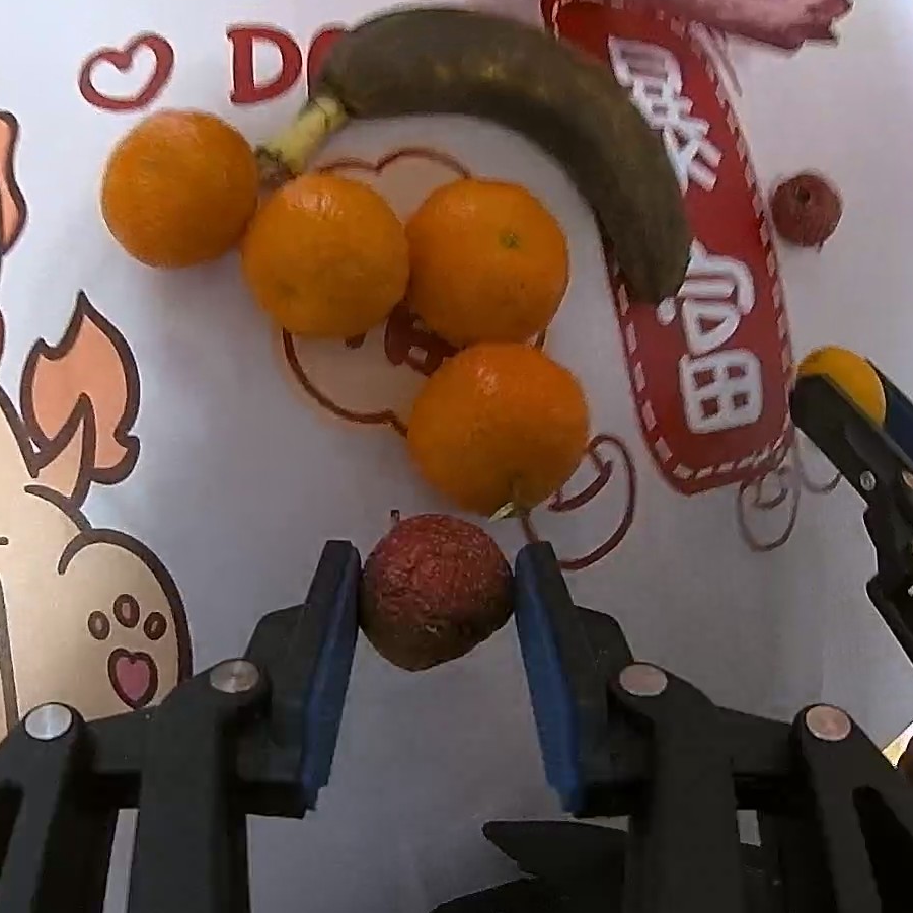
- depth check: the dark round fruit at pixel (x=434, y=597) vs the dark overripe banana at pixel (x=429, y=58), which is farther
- the dark overripe banana
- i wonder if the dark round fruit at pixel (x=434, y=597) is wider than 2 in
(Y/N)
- N
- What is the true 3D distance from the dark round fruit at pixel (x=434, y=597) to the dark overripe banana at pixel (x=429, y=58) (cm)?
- ~14.2 cm
